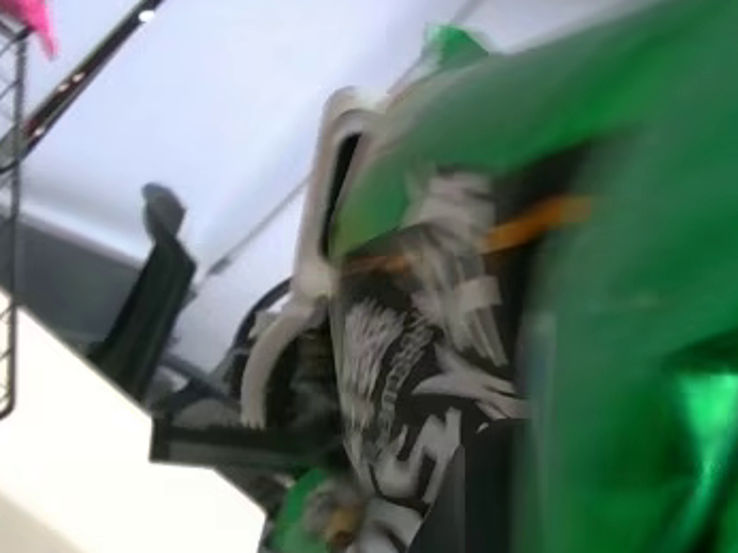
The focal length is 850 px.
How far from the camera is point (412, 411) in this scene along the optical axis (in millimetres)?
120

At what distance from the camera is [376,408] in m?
0.13

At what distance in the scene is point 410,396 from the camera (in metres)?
0.12

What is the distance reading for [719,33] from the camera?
0.07m

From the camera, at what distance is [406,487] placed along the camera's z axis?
0.12 meters

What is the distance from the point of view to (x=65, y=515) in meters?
0.52

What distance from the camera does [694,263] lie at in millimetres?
65

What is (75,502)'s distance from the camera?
54.5 centimetres

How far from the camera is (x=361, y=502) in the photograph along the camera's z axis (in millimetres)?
135
